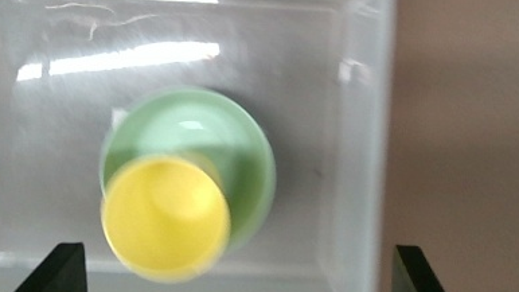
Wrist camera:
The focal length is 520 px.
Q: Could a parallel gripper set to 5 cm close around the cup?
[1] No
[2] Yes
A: [1]
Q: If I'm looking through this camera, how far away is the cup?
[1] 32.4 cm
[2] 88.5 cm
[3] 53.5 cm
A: [1]
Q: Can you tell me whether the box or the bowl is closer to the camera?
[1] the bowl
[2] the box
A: [2]
